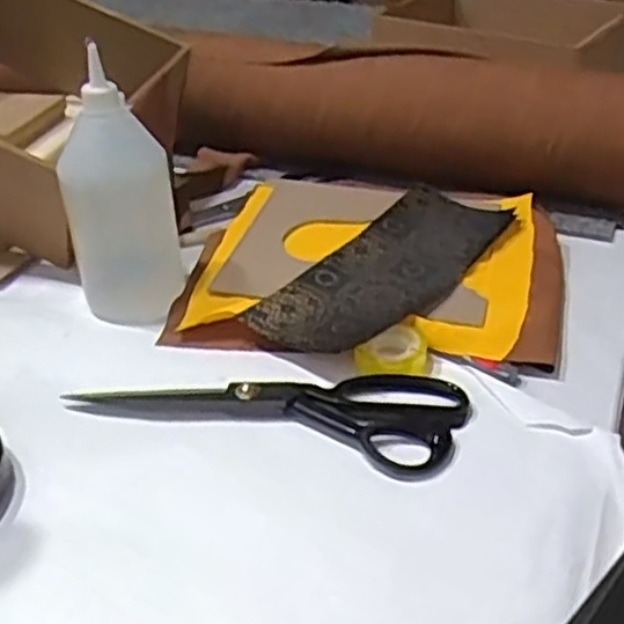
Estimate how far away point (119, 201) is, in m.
0.556
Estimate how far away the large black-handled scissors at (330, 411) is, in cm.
50.9
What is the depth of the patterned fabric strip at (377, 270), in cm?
63.2
